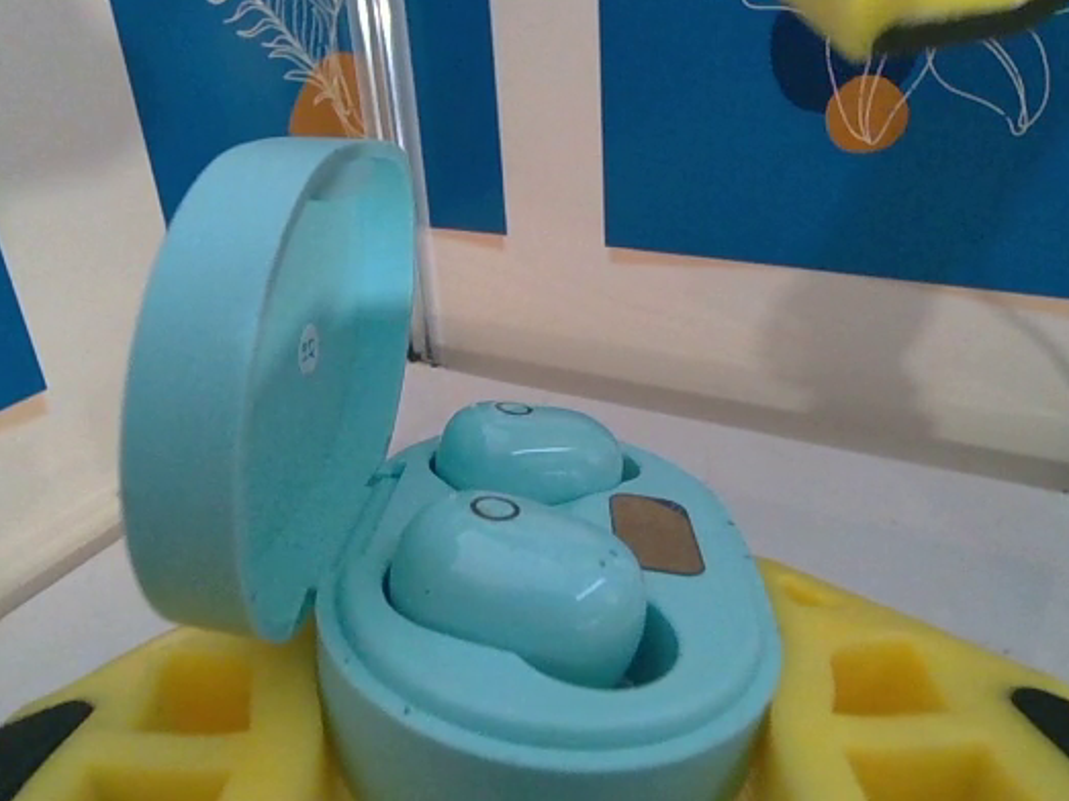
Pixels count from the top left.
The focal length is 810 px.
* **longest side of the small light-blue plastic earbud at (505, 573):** 0.8 inches.
